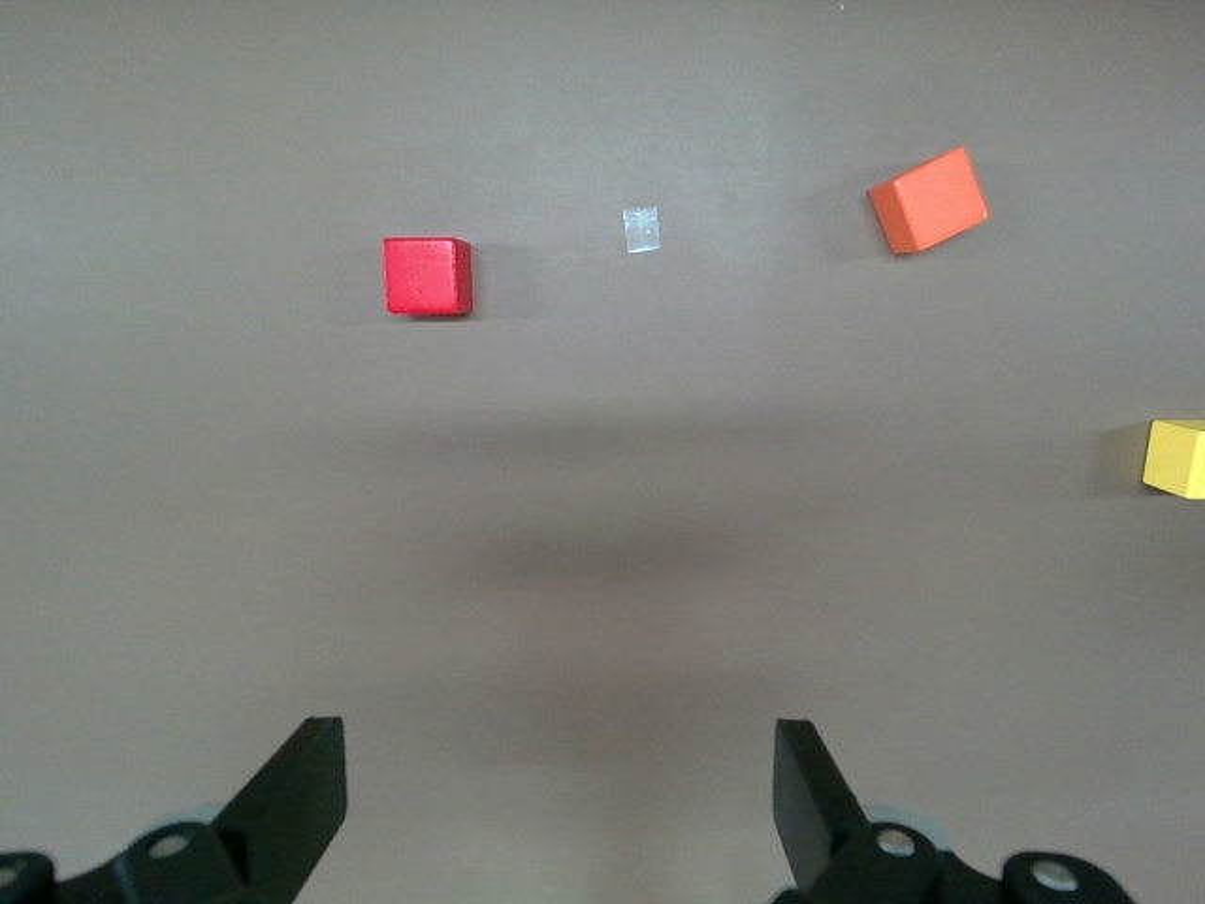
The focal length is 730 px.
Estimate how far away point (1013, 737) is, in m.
0.607
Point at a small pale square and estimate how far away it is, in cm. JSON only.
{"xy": [642, 228], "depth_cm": 52.1}
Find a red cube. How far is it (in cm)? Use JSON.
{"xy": [428, 275], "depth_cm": 48.3}
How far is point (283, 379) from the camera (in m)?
0.548
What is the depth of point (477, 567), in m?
0.580
